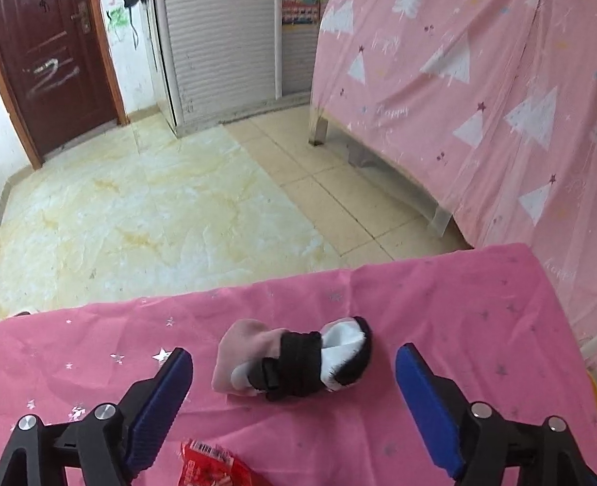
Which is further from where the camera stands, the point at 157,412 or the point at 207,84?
the point at 207,84

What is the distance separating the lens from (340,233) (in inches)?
51.03

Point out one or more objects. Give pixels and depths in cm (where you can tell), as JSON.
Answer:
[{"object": "pink star-print tablecloth", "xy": [460, 311], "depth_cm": 21.6}, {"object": "brown door", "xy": [47, 49]}]

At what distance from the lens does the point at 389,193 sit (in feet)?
4.804

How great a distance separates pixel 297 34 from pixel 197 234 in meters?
1.557

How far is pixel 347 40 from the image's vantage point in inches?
45.58

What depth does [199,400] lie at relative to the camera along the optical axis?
0.544 feet

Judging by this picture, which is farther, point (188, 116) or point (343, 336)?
point (188, 116)

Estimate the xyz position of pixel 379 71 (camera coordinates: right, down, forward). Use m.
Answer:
(0.349, -0.752, 1.109)

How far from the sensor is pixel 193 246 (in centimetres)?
121.6

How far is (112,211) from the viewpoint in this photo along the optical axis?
1350mm

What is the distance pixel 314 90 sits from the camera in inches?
58.41

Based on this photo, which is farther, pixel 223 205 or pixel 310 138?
pixel 310 138

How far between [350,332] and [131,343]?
156mm

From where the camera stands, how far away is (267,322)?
8.08 inches

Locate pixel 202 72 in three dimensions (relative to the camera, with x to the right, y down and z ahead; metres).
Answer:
(-0.582, -1.080, 1.575)

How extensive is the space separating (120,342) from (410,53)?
50.48 inches

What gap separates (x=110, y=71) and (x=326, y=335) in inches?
95.72
